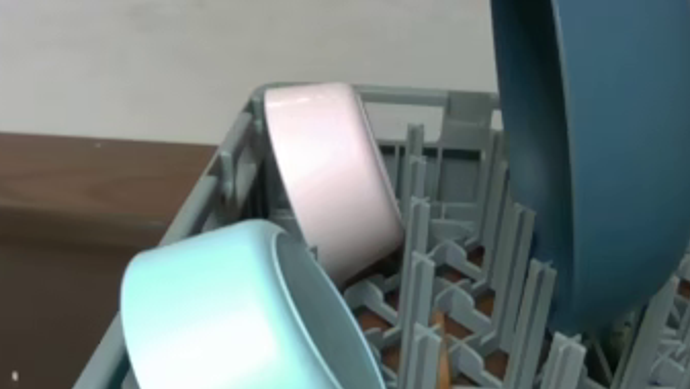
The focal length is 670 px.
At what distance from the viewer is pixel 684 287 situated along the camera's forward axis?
1.356 ft

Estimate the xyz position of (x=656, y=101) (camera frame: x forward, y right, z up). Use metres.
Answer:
(0.190, 0.089, 0.026)

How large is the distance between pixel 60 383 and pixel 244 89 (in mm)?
337

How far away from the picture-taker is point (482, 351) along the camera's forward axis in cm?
35.8

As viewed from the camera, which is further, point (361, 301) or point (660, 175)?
point (361, 301)

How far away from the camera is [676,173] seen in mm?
199

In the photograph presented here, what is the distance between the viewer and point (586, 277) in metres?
0.213

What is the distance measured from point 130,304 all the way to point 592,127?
0.489ft

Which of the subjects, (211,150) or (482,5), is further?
(211,150)

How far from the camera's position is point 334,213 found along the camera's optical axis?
1.114ft

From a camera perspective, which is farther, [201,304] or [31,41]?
[31,41]

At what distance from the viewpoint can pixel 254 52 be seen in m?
0.593

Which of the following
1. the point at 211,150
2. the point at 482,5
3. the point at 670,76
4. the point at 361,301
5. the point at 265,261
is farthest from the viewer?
the point at 211,150

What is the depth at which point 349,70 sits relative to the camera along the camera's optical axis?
1.947 feet

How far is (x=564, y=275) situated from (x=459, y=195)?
0.738 ft

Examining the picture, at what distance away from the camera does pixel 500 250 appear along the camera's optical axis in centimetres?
41.3

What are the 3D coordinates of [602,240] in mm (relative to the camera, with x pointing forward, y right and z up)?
(204, 80, -14)

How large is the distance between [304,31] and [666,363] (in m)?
0.390

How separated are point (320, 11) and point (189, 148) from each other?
0.173m

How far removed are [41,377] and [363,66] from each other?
0.368m

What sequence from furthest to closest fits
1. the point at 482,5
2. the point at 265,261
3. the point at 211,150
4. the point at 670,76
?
the point at 211,150 → the point at 482,5 → the point at 265,261 → the point at 670,76

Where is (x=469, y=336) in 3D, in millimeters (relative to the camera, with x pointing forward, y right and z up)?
(360, 69, -79)

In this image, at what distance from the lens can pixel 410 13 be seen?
56.9 cm
